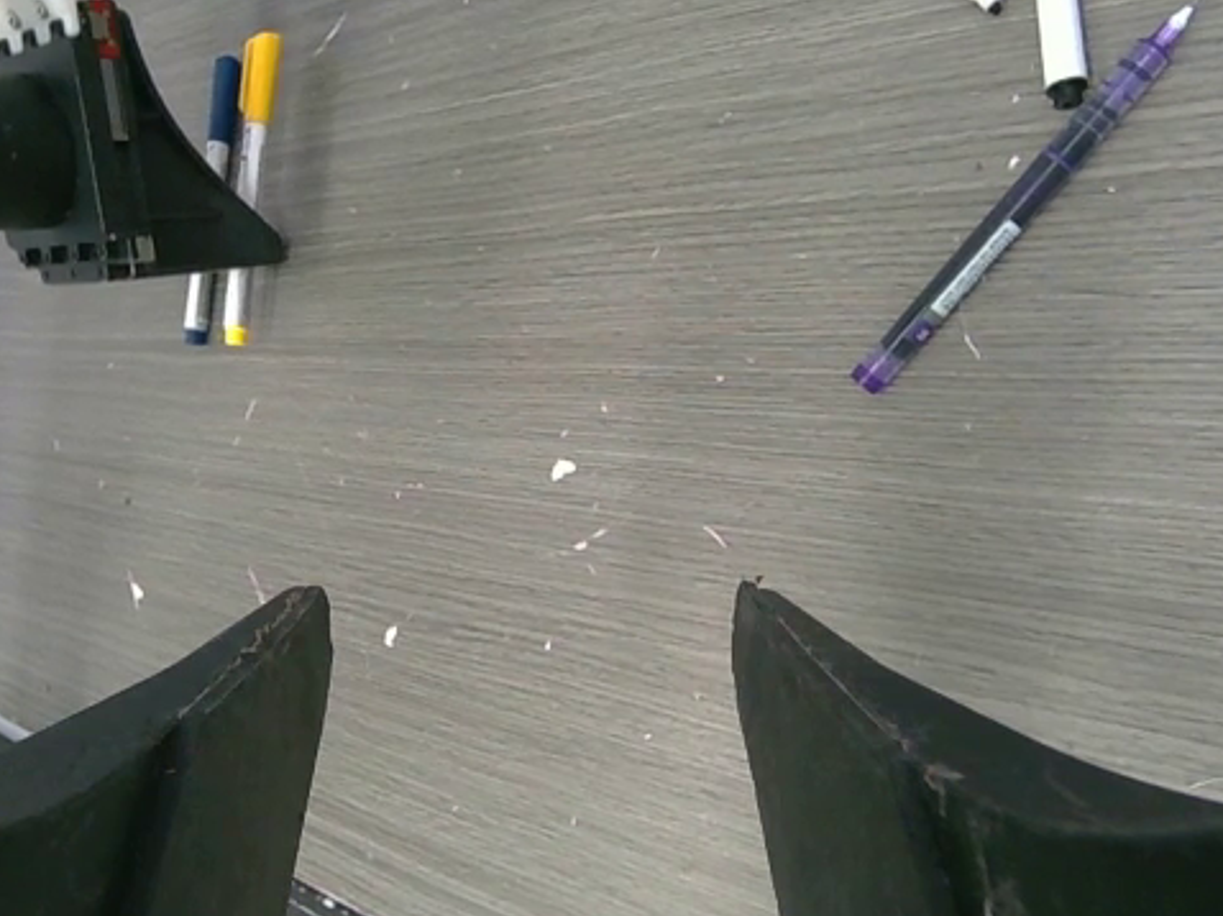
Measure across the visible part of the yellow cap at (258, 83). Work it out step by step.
Actual span ≈ 4.0 cm
Endpoints: (255, 121), (264, 32)
Span in the image = √((264 − 255)² + (121 − 32)²) = 89 px
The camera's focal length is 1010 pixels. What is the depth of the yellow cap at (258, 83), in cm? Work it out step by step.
Depth = focal length × actual span ÷ span in the image = 1010 × 4.0 ÷ 89 = 45.4 cm
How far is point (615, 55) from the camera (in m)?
0.356
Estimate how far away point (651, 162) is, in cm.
34.4
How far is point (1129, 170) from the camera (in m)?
0.255
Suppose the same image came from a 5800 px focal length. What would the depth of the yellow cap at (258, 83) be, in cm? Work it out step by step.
Depth = focal length × actual span ÷ span in the image = 5800 × 4.0 ÷ 89 = 260.7 cm
